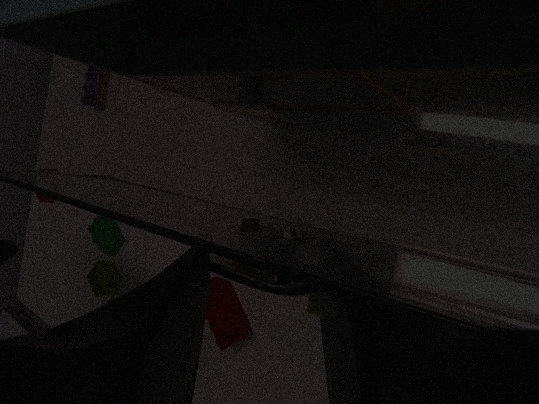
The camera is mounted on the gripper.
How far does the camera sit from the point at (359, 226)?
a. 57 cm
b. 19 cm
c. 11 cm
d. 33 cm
d. 33 cm
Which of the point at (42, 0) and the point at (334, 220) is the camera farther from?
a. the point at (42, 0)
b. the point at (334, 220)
b. the point at (334, 220)
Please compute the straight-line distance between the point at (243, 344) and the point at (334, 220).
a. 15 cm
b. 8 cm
a. 15 cm
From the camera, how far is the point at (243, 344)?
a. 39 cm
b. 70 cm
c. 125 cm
a. 39 cm
